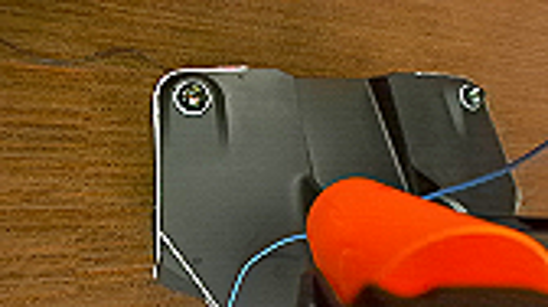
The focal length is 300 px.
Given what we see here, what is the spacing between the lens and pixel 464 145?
0.572 metres

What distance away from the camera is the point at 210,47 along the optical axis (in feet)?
2.237

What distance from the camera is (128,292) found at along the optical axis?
2.013 feet

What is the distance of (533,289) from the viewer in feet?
0.360

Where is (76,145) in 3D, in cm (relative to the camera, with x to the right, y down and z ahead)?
(-38.4, -1.6, 57.5)

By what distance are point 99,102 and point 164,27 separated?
0.733ft

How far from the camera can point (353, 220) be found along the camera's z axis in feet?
0.449

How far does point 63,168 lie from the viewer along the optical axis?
1.897 feet

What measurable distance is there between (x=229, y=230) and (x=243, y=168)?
0.300 ft

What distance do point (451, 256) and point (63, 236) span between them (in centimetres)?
67.9

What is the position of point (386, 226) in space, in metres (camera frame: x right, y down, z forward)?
(0.046, 0.030, 0.121)

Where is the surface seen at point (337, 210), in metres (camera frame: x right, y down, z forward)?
(0.033, 0.029, 0.151)

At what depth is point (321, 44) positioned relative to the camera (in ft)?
2.539

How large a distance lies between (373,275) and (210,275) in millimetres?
321

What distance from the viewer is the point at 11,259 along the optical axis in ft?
1.847

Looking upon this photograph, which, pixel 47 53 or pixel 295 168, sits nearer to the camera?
pixel 295 168

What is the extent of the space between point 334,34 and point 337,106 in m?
0.312

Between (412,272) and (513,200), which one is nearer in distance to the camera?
(412,272)

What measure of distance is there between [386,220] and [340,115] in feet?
1.495

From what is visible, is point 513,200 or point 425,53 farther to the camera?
point 425,53

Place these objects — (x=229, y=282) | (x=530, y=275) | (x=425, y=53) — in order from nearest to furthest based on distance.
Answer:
(x=530, y=275), (x=229, y=282), (x=425, y=53)

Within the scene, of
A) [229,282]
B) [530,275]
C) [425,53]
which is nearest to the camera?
[530,275]

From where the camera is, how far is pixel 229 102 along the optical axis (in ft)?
1.539
